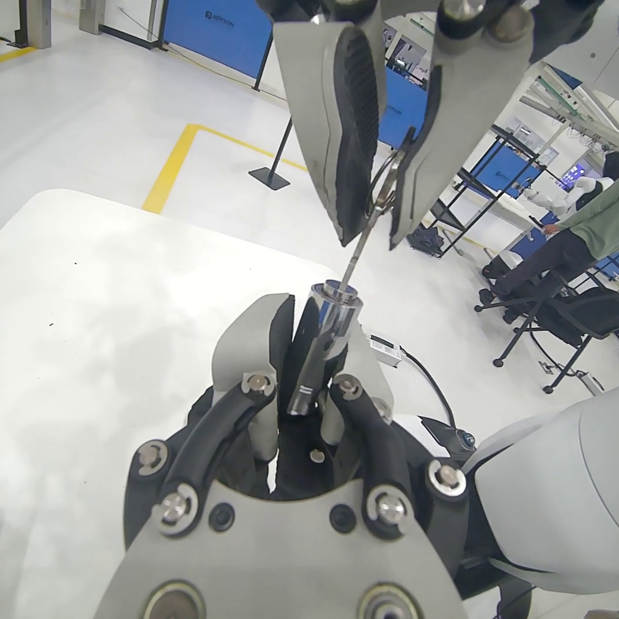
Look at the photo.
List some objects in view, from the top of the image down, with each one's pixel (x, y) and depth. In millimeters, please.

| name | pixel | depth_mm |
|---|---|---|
| blue partition panel | [233, 34] | 3719 |
| blue partition panel | [407, 101] | 4561 |
| black metal stand | [268, 177] | 2419 |
| black bag | [428, 241] | 2779 |

